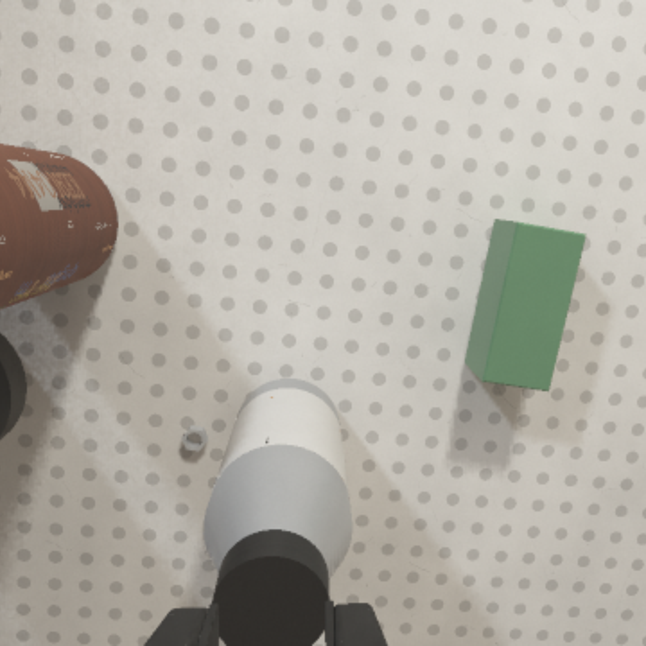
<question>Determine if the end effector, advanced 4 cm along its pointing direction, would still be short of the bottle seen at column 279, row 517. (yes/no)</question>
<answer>Yes.</answer>
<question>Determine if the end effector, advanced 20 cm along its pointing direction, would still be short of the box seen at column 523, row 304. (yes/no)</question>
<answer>No.</answer>
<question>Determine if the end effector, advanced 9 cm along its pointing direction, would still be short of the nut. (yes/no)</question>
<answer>Yes.</answer>
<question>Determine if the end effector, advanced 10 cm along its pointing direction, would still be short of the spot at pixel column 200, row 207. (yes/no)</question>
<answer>Yes.</answer>
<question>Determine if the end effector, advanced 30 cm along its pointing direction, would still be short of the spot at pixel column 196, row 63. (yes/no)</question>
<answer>No.</answer>
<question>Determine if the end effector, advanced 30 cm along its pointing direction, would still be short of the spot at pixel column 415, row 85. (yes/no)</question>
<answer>No.</answer>
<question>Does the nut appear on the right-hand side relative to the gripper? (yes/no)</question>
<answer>No.</answer>
